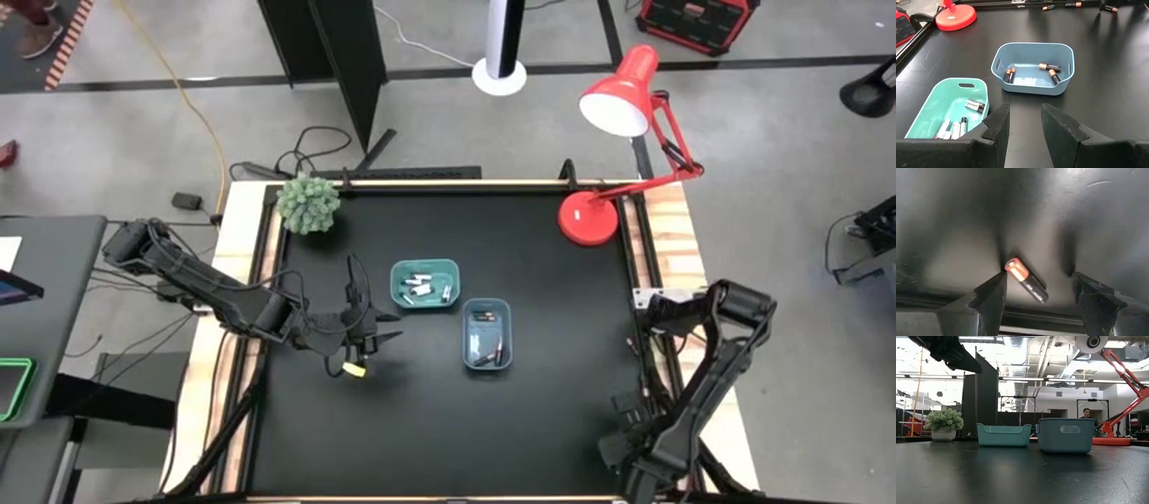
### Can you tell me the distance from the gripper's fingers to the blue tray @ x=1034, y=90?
19.8 centimeters

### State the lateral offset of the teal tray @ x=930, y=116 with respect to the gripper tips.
Left: 15.9 centimeters

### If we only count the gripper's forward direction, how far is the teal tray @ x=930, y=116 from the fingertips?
14.4 centimeters

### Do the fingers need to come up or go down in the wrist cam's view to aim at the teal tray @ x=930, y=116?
Down

